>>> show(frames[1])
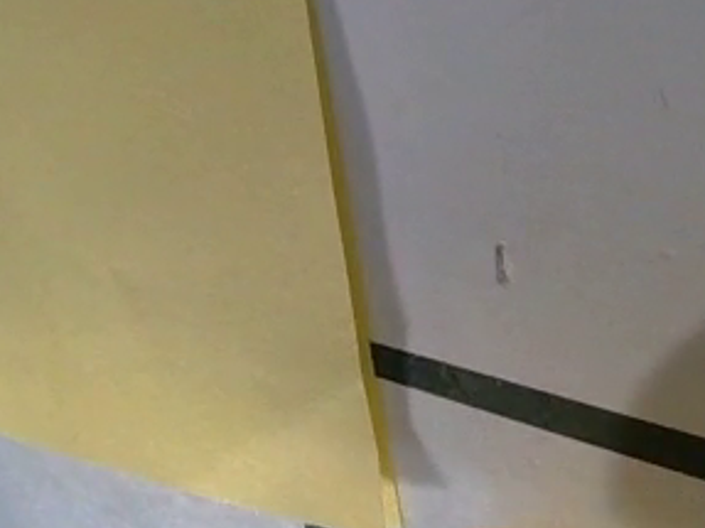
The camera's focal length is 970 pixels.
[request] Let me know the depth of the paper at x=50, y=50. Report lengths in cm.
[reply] 11.4
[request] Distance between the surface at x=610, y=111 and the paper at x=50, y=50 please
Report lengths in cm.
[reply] 6.9
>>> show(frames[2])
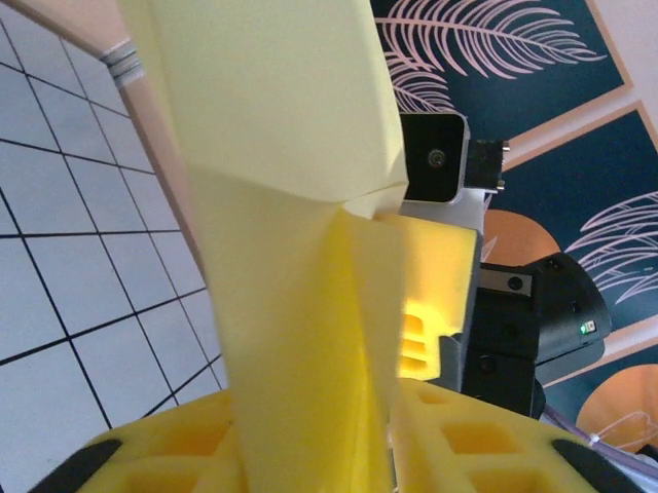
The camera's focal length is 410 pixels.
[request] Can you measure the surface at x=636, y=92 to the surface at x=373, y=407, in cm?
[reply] 76.3
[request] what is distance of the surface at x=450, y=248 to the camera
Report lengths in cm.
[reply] 11.6
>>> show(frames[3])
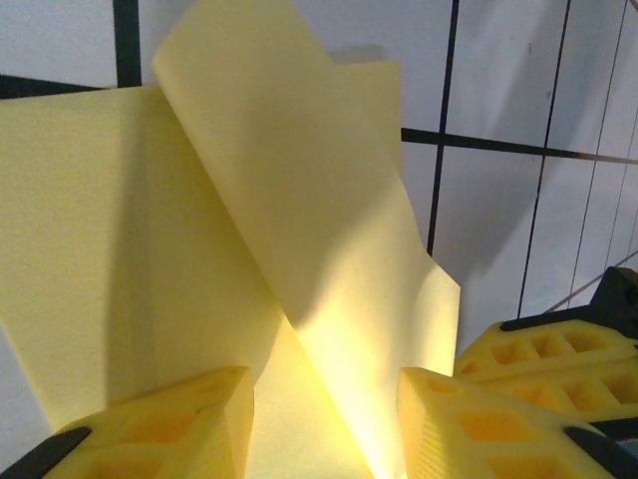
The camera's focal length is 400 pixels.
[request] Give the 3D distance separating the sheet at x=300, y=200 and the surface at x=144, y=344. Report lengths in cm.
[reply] 4.2
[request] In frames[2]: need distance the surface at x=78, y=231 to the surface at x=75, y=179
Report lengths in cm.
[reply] 7.4
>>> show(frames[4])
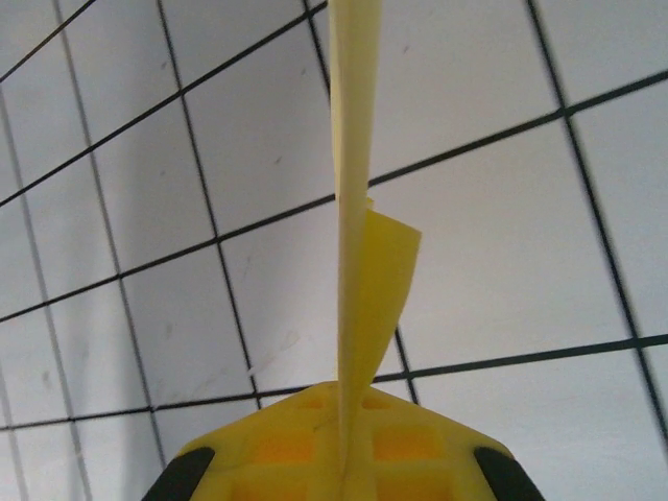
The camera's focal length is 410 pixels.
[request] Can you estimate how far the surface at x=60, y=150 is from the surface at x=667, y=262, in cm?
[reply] 40.0
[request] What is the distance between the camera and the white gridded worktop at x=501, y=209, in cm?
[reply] 18.7
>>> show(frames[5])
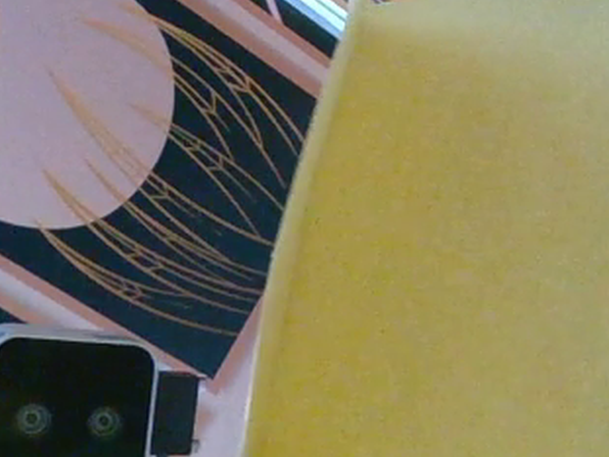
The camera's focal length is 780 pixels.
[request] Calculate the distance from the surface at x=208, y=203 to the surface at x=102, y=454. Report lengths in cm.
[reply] 60.5
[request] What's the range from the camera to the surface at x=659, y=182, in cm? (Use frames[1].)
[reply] 7.5
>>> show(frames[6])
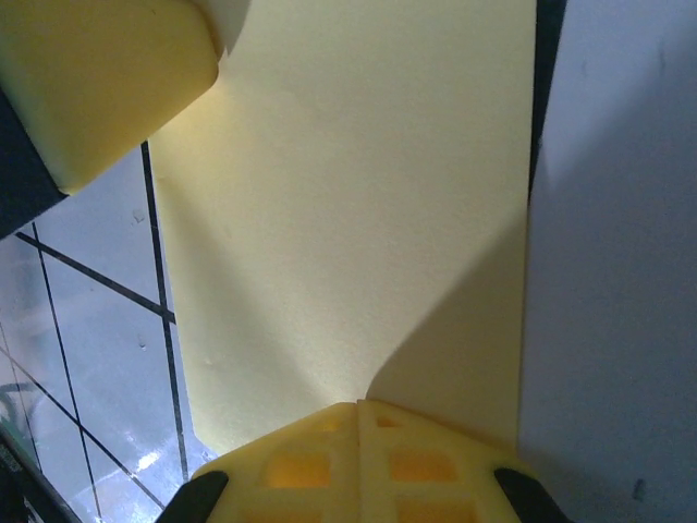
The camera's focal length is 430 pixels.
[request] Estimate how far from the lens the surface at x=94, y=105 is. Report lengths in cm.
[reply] 7.0
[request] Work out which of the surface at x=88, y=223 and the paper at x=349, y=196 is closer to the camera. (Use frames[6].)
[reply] paper at x=349, y=196
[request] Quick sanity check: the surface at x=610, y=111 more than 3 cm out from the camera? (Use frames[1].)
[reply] Yep.
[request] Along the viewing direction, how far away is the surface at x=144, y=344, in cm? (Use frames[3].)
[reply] 7.6
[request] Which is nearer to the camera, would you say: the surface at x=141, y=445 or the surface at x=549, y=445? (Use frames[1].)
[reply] surface at x=549, y=445
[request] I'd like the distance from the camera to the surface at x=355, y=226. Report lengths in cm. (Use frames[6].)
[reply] 8.1
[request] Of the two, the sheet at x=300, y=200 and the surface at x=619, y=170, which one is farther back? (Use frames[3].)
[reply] surface at x=619, y=170
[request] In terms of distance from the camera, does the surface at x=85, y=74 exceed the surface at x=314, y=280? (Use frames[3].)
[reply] Nope.
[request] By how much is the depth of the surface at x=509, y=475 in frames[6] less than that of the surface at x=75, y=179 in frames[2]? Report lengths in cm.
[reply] 40.0
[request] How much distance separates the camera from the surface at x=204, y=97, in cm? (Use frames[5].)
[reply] 80.2
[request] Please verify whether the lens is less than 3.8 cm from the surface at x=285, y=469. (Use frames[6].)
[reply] Nope.
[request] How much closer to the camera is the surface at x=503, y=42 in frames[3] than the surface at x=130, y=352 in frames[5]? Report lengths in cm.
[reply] 4.6
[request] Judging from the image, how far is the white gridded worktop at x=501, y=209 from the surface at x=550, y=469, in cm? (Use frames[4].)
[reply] 11.9
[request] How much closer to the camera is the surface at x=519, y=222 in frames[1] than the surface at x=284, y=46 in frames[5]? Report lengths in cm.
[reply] 75.2
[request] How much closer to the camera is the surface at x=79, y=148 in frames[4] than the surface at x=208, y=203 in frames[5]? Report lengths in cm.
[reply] 47.2
